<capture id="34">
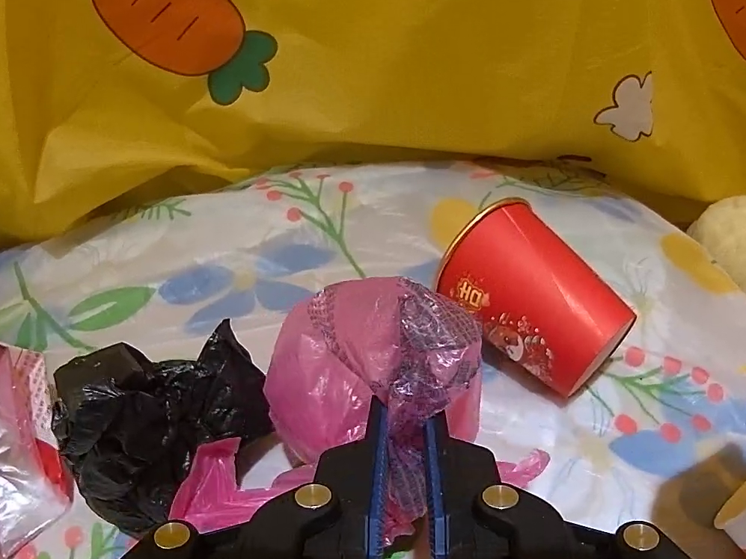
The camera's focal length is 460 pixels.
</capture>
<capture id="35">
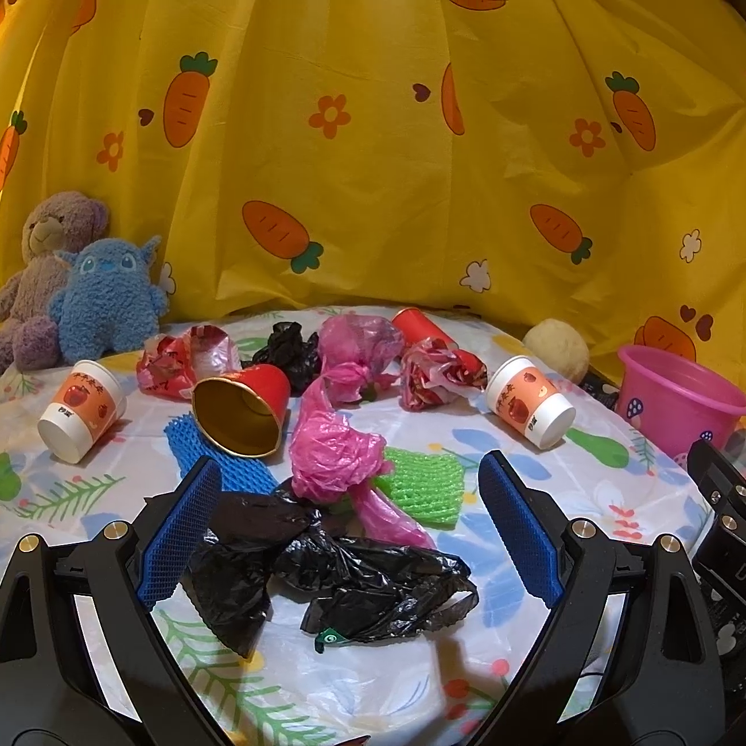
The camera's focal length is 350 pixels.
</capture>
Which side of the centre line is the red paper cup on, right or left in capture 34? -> Right.
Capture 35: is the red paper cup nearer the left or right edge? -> Left.
